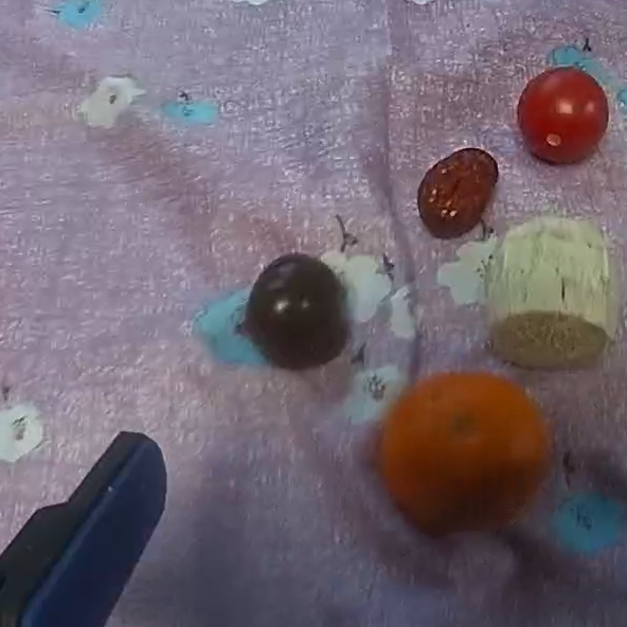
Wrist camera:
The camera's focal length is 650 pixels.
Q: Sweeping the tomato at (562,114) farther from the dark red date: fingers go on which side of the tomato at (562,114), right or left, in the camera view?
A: left
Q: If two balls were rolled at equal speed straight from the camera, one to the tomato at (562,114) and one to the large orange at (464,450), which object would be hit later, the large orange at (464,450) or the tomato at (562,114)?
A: the tomato
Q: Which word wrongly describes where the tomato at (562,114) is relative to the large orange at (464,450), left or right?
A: left
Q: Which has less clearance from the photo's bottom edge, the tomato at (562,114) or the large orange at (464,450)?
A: the large orange
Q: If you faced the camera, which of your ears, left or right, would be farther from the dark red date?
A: right
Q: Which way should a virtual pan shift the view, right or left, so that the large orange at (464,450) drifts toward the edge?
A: left
